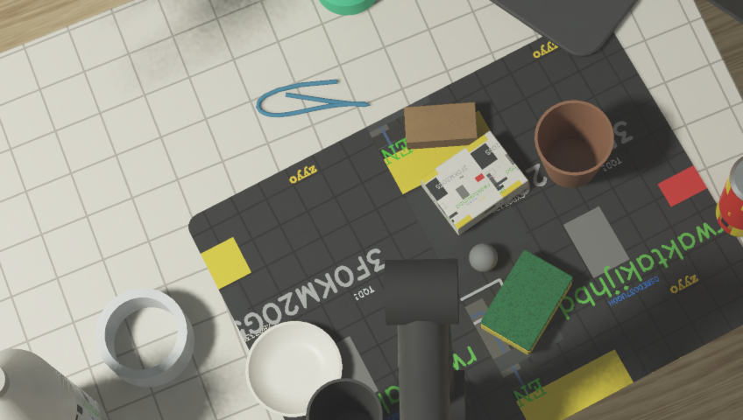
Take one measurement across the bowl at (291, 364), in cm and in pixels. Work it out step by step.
Physical span ≈ 10.0 cm
Edge pixels: (257, 402), (324, 330)
Span in pixels = sqrt((324 - 257)^2 + (402 - 330)^2) = 98 px
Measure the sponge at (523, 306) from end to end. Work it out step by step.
Physical span ≈ 9.4 cm
Edge pixels: (503, 341), (549, 263)
Span in pixels = sqrt((549 - 503)^2 + (341 - 263)^2) = 91 px
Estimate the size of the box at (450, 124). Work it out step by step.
Physical span ≈ 7.4 cm
Edge pixels: (406, 128), (475, 123)
Span in pixels = sqrt((475 - 406)^2 + (128 - 123)^2) = 69 px
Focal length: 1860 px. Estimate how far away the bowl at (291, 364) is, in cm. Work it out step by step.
Distance = focal length * physical span / span in pixels = 1860 * 10.0 / 98 = 189.8 cm
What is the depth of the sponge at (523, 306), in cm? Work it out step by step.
Distance = focal length * physical span / span in pixels = 1860 * 9.4 / 91 = 192.1 cm
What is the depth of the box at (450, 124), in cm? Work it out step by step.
Distance = focal length * physical span / span in pixels = 1860 * 7.4 / 69 = 199.5 cm
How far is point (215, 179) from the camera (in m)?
2.00
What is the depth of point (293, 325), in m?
1.93
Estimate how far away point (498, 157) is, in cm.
195.6
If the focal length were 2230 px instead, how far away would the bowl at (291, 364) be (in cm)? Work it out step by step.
Distance = focal length * physical span / span in pixels = 2230 * 10.0 / 98 = 227.6 cm
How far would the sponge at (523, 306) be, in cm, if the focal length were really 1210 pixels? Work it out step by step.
Distance = focal length * physical span / span in pixels = 1210 * 9.4 / 91 = 125.0 cm
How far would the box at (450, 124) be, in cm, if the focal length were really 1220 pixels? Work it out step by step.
Distance = focal length * physical span / span in pixels = 1220 * 7.4 / 69 = 130.8 cm
